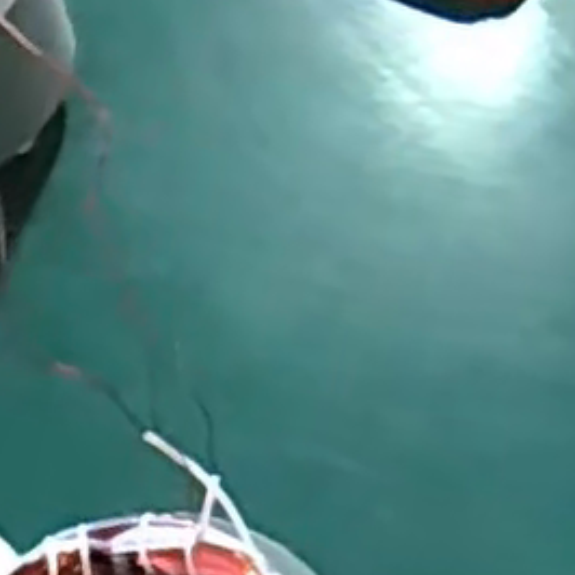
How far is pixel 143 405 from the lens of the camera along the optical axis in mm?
715

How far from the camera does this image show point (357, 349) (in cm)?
72.6

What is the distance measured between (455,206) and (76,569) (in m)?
0.33

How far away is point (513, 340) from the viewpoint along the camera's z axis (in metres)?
0.72

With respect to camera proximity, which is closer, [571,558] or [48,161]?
[571,558]

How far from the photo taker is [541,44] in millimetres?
780

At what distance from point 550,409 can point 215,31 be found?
283 millimetres

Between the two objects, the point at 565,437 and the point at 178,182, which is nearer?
the point at 565,437

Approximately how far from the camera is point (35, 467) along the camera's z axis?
70.9 centimetres

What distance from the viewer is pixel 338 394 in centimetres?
71.6

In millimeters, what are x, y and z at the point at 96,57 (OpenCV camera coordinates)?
(-106, -128, 776)

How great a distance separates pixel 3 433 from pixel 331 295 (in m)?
0.18

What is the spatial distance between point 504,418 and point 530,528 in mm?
57

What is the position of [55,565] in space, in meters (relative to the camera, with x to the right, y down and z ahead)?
(-0.079, 0.095, 0.500)

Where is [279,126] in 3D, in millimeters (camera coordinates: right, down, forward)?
(-4, -89, 769)

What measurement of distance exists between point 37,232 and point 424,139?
0.703ft

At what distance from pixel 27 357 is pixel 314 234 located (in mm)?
161

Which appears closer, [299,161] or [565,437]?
[565,437]

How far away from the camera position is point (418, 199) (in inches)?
29.69

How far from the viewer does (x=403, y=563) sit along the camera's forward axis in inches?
26.45

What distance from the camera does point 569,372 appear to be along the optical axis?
0.70m
